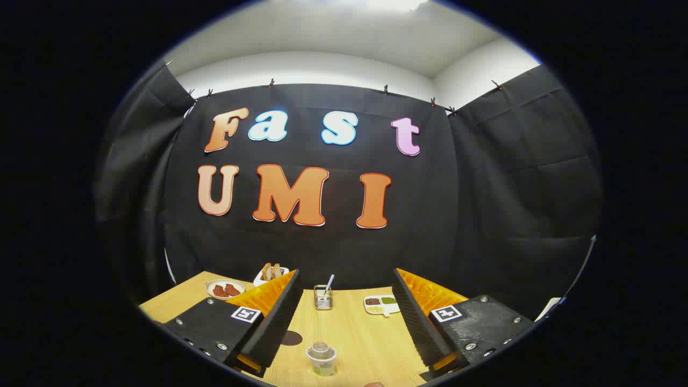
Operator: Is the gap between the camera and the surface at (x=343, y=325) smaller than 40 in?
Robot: yes
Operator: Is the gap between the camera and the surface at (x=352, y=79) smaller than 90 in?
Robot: yes
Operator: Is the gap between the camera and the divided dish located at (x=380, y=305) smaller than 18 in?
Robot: no
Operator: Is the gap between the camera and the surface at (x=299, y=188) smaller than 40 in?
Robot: yes
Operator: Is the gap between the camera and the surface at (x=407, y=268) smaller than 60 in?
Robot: yes
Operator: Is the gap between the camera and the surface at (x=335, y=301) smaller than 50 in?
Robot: yes
